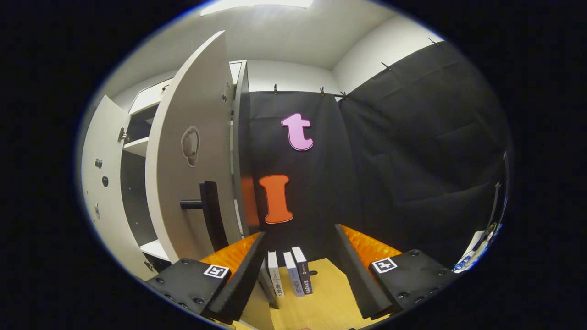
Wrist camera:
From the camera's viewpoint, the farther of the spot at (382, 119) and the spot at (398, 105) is the spot at (382, 119).
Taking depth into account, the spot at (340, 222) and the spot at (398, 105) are 934 mm apart.
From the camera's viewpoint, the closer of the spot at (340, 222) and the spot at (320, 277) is the spot at (320, 277).
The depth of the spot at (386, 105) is 717 mm.
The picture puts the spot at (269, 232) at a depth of 798 mm.
